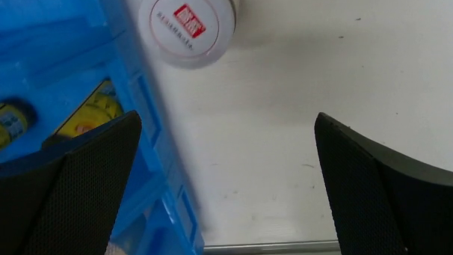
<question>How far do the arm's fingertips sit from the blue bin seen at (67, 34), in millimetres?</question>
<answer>166 millimetres</answer>
